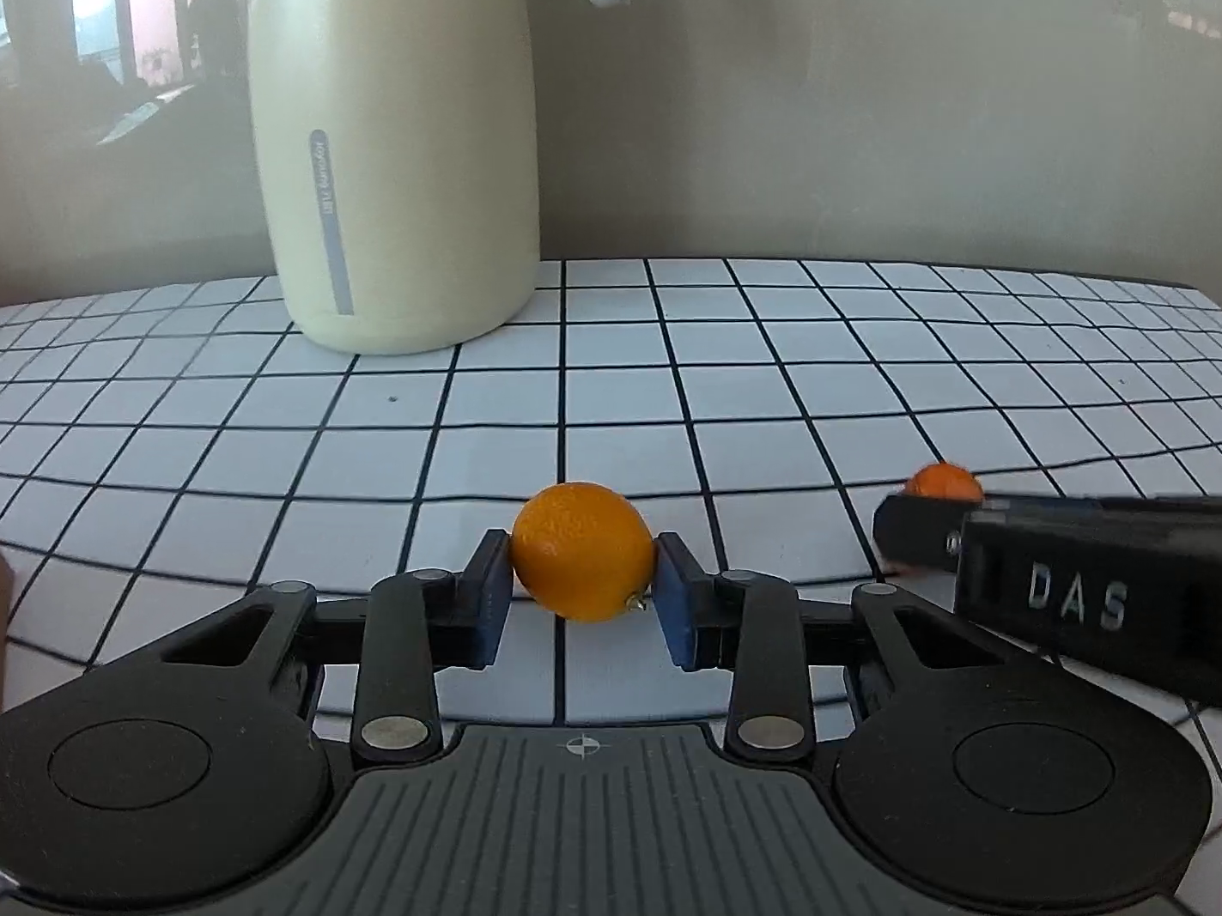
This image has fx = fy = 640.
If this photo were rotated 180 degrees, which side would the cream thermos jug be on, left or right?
right
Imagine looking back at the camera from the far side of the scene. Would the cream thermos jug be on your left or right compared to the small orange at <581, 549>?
right
